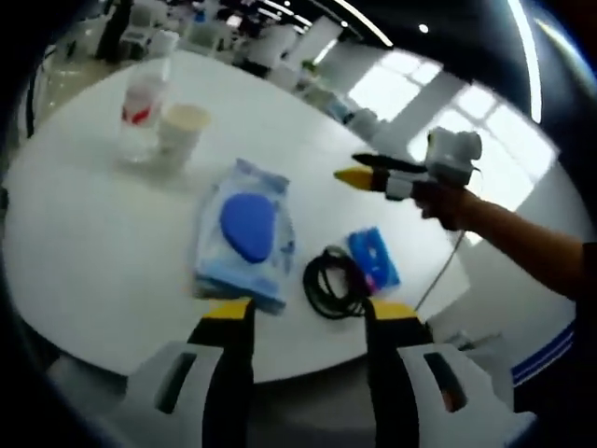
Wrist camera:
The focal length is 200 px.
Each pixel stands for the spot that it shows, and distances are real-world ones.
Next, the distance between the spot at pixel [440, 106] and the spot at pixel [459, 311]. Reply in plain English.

I get 280.3cm.

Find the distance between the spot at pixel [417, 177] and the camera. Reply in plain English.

Close to 22.4cm.

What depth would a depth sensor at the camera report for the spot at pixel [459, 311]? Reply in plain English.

It's roughly 144.3cm from the lens.

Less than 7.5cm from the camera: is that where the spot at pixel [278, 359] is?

no

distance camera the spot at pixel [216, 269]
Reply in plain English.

Somewhere near 18.3cm.

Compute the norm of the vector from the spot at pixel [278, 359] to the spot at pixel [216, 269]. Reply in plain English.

roughly 11.7cm

